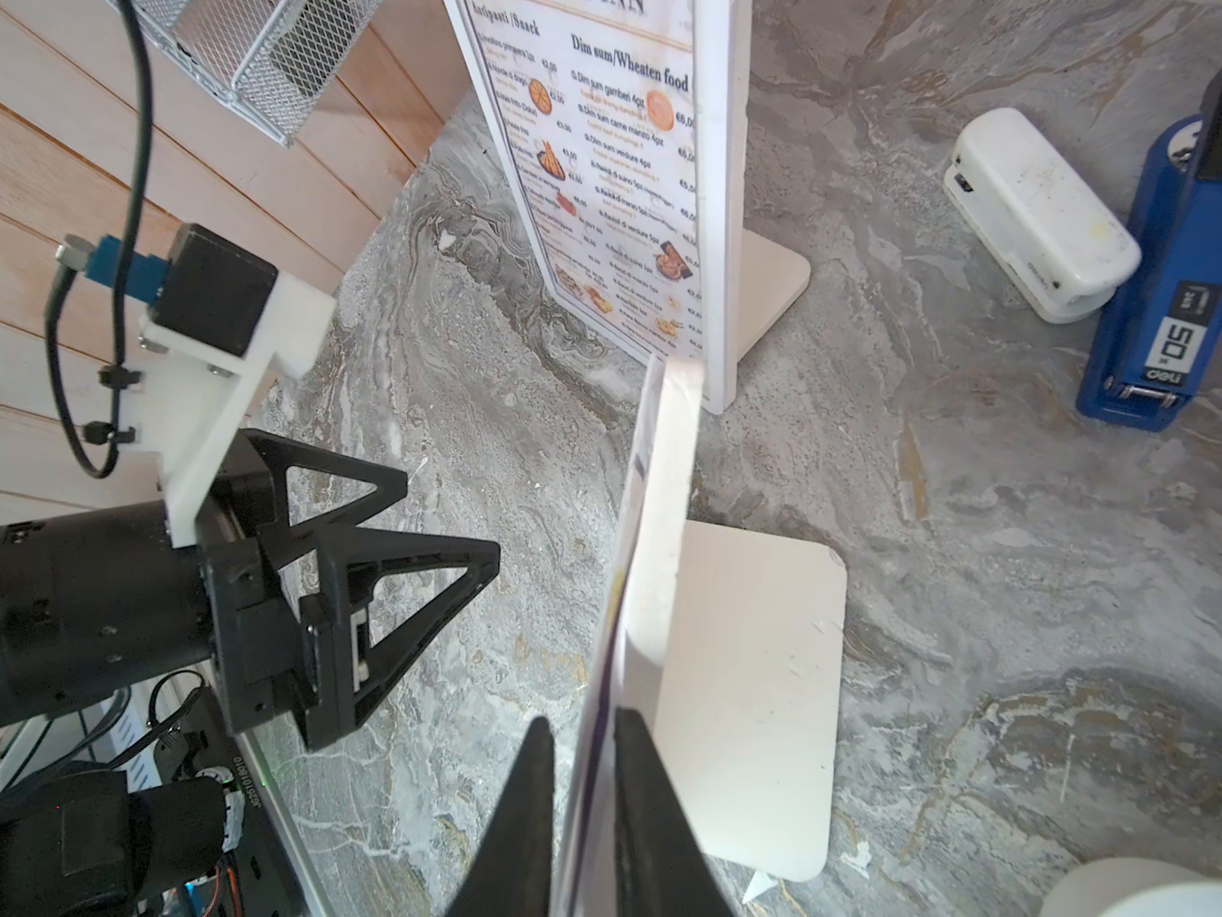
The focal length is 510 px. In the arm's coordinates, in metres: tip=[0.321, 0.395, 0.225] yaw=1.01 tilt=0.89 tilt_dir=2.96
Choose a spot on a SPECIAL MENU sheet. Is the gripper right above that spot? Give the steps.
SPECIAL MENU sheet: pixel (590, 65)
Where the gripper would land: (592, 744)
Offset right in the picture ≈ -0.015 m
Offset up in the picture ≈ 0.212 m
Picture right, in the arm's axes = (cos(yaw), sin(yaw)) = (cos(1.01), sin(1.01)) = (0.532, 0.847)
Picture up, in the arm's axes = (-sin(yaw), cos(yaw)) = (-0.847, 0.532)
Move = offset right · picture right + offset up · picture up = -0.015 · (0.532, 0.847) + 0.212 · (-0.847, 0.532) = (-0.188, 0.100) m
New position = tip + move = (0.321, 0.395) + (-0.188, 0.100) = (0.133, 0.495) m
Distance to move = √((-0.188)² + 0.100²) = 0.213 m
Lined up (within 0.02 m)? 0.213 ≥ 0.02, so no
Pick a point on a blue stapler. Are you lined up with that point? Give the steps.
Blue stapler: pixel (1196, 288)
Where the gripper would land: (592, 744)
Offset right in the picture ≈ 0.194 m
Offset up in the picture ≈ 0.146 m
Picture right, in the arm's axes = (cos(yaw), sin(yaw)) = (cos(1.01), sin(1.01)) = (0.532, 0.847)
Picture up, in the arm's axes = (-sin(yaw), cos(yaw)) = (-0.847, 0.532)
Move = offset right · picture right + offset up · picture up = 0.194 · (0.532, 0.847) + 0.146 · (-0.847, 0.532) = (-0.020, 0.242) m
New position = tip + move = (0.321, 0.395) + (-0.020, 0.242) = (0.301, 0.637) m
Distance to move = √((-0.020)² + 0.242²) = 0.243 m
Lined up (within 0.02 m)? 0.243 ≥ 0.02, so no
